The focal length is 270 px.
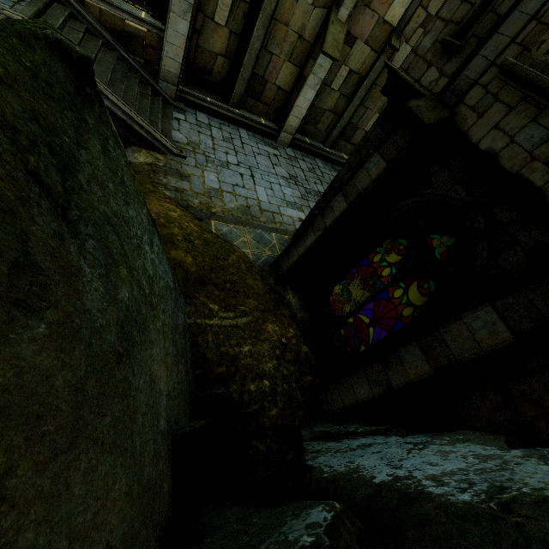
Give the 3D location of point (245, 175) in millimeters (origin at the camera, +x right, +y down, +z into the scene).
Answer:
(-1192, -4111, 11391)

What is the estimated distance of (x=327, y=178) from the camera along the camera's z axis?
15227mm

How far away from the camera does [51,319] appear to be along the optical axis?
1.11 meters

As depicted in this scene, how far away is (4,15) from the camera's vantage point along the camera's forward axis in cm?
639

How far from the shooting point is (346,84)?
14.2 metres

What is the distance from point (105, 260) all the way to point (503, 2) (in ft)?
22.7

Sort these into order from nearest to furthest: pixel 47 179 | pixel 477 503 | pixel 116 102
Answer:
1. pixel 47 179
2. pixel 477 503
3. pixel 116 102

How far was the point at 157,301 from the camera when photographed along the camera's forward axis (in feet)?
8.68

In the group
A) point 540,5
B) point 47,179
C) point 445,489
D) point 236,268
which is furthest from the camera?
point 236,268

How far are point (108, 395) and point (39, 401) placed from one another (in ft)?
1.55

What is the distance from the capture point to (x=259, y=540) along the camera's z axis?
159 centimetres

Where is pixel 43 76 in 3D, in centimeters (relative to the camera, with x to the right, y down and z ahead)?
(-121, -103, 144)

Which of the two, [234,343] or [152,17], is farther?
[152,17]

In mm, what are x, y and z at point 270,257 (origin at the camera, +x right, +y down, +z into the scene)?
(-120, -521, 8555)

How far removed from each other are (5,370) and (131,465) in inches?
38.8

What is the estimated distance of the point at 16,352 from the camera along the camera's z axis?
93 cm

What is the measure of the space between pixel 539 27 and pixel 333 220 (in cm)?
411

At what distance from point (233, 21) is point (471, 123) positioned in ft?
37.9

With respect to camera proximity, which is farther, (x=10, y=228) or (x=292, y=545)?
(x=292, y=545)

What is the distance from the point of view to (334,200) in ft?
21.3

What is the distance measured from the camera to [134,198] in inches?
95.7

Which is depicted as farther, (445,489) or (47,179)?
(445,489)

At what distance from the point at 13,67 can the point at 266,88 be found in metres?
14.8
